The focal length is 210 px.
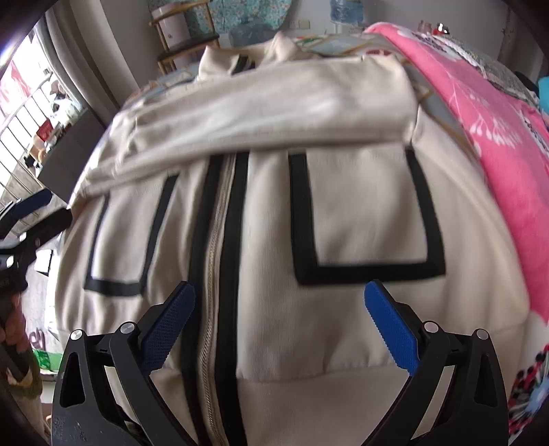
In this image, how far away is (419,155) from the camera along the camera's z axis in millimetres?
157

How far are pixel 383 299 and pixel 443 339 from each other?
0.123 feet

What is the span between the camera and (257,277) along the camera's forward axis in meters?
0.128

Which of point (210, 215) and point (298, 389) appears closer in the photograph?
point (298, 389)

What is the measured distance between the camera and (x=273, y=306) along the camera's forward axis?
11.8 centimetres

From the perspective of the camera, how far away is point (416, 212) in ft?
0.451

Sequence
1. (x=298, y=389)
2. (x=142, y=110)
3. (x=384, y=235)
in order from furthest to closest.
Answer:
1. (x=142, y=110)
2. (x=384, y=235)
3. (x=298, y=389)

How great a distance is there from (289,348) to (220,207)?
116 mm

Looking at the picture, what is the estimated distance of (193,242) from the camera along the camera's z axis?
0.497 feet

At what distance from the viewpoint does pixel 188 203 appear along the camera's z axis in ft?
0.555

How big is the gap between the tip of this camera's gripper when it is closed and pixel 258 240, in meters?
0.032

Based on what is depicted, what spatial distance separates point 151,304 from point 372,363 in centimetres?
15.3

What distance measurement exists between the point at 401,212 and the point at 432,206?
3.3 cm

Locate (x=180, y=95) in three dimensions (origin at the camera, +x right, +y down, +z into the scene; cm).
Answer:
(-14.5, -19.1, 24.2)

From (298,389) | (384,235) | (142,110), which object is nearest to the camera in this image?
(298,389)

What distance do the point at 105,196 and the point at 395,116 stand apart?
0.335 meters

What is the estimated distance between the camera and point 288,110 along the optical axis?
196 millimetres

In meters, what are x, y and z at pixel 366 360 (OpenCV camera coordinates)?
(0.052, 0.080, 0.099)

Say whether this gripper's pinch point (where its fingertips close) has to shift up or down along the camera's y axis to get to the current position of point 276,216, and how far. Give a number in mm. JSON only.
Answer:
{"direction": "up", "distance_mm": 42}

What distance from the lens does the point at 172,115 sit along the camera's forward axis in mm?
236

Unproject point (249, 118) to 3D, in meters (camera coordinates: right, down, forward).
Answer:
(-0.030, -0.111, 0.198)

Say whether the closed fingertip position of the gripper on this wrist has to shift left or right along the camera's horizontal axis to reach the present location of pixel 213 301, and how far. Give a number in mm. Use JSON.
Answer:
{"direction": "left", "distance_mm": 44}

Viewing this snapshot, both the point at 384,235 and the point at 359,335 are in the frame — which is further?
the point at 384,235

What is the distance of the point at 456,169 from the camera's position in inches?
4.68

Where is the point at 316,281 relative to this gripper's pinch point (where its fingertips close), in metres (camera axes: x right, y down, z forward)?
(0.022, -0.002, -0.006)

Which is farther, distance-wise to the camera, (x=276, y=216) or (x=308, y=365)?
(x=276, y=216)

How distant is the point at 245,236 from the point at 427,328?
4.85 inches
